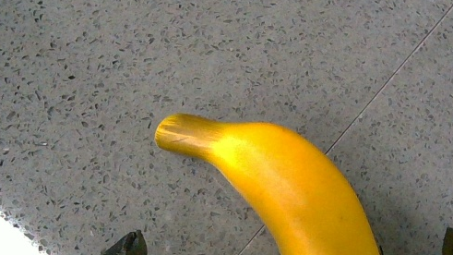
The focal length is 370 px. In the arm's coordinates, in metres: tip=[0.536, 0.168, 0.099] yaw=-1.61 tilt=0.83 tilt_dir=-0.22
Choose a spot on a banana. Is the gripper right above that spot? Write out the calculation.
Banana: at (311, 211)
Spot straight below the gripper: (242, 247)
Error right in the picture ≈ 0.019 m
Error up in the picture ≈ 0.012 m
Picture right, in the arm's axes = (cos(yaw), sin(yaw)) = (cos(-1.61), sin(-1.61)) = (-0.039, -0.999)
Picture up, in the arm's axes = (-sin(yaw), cos(yaw)) = (0.999, -0.039)
Move = error right · picture right + error up · picture up = 0.019 · (-0.039, -0.999) + 0.012 · (0.999, -0.039) = (0.011, -0.019) m
Target = tip + move = (0.536, 0.168) + (0.011, -0.019) = (0.547, 0.149) m
Distance to move = √(0.011² + (-0.019)²) = 0.022 m
Lined up (within 0.02 m)? 0.022 ≥ 0.02, so no
